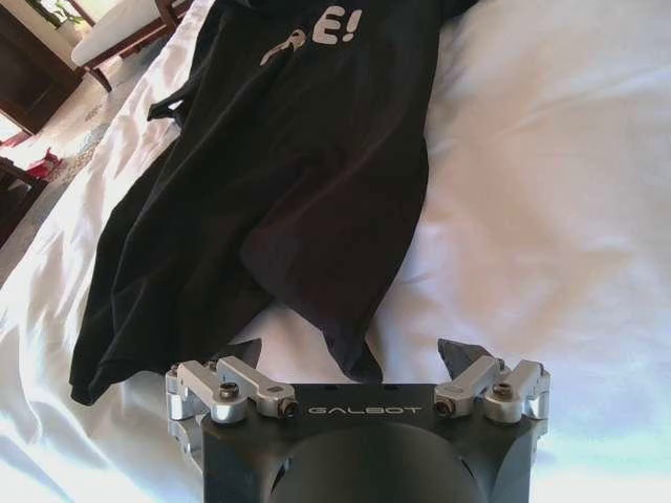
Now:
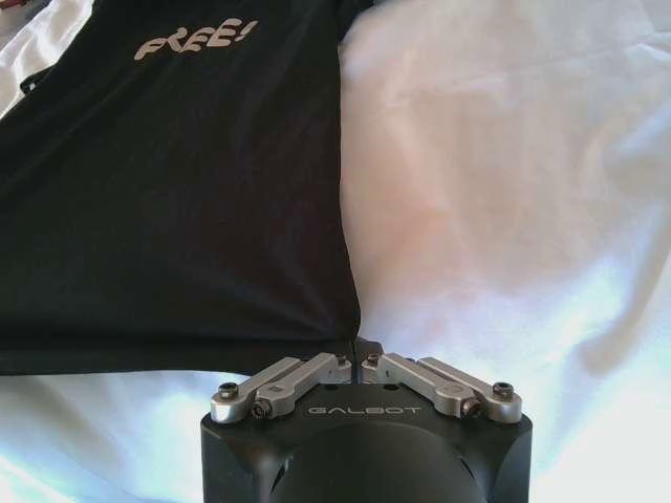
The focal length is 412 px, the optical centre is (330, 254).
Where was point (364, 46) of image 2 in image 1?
[484, 52]
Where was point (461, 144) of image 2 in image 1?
[635, 162]
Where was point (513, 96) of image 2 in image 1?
out of view
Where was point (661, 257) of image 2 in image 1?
out of view
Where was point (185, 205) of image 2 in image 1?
[305, 252]
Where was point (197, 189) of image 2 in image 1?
[316, 232]
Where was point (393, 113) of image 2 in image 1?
[533, 129]
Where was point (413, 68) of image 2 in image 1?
[552, 72]
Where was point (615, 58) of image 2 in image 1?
out of view
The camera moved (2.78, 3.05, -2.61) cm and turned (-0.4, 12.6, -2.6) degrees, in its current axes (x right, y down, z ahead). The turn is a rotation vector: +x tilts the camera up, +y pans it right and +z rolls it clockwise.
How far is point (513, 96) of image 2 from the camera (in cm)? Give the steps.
In image 1: out of view, so can't triangulate
Depth ≈ 29.3 cm
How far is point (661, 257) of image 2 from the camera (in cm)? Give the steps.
In image 1: out of view, so can't triangulate
Depth ≈ 20.3 cm
